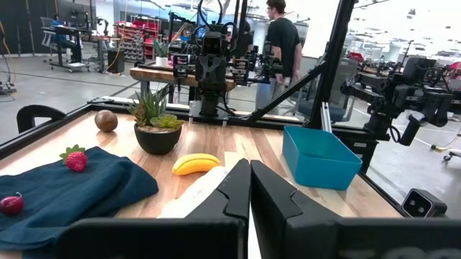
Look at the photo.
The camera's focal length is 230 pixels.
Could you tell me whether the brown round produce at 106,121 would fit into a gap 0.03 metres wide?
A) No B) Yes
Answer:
A)
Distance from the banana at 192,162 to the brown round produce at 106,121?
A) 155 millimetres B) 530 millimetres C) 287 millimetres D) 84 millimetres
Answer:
C)
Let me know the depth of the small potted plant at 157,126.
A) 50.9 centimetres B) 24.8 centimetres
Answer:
A)
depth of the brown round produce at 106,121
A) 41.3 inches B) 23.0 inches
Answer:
B)
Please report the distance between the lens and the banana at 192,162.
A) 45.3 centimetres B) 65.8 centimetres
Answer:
A)
